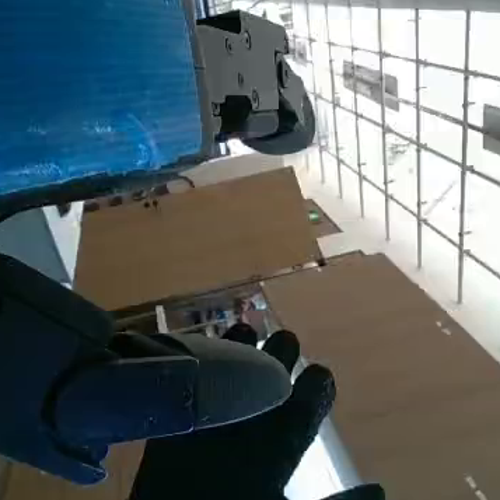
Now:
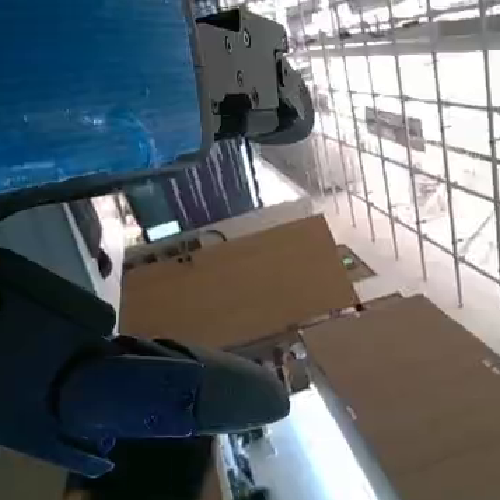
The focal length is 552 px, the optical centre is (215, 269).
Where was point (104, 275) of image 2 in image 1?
[61, 214]
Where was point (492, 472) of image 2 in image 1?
[434, 427]
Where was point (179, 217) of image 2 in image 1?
hidden
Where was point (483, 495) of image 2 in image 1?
[424, 447]
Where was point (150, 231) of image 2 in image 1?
hidden
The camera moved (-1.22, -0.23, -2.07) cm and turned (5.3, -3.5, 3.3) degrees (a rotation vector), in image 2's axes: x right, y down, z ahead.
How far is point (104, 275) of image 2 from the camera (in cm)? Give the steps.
Same point in image 1: (61, 214)
Lens distortion: small
Corrected for the turn = (61, 214) rotated by (-5.3, 3.5, -3.3) degrees = (96, 273)
Shift in x = 96 - 104 = -8 px, too small to triangulate
Depth: about 136.5 cm
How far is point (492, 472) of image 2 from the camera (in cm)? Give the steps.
Same point in image 1: (434, 427)
Lens distortion: small
Corrected for the turn = (434, 427) rotated by (-5.3, 3.5, -3.3) degrees = (493, 474)
Shift in y = 474 - 472 = 2 px, too small to triangulate
Depth: about 219.3 cm
